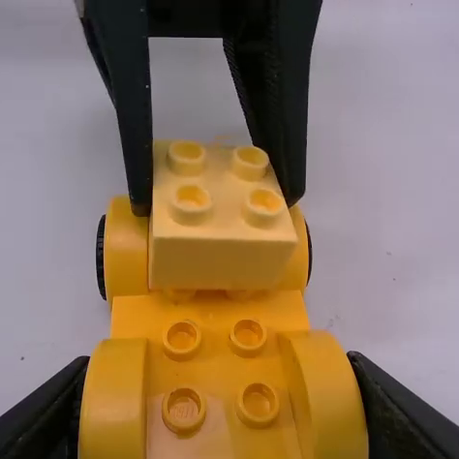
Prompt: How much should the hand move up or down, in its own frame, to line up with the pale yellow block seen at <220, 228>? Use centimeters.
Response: It's 3.8 cm up.

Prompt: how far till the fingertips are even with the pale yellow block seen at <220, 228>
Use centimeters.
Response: Looks like 0.7 cm.

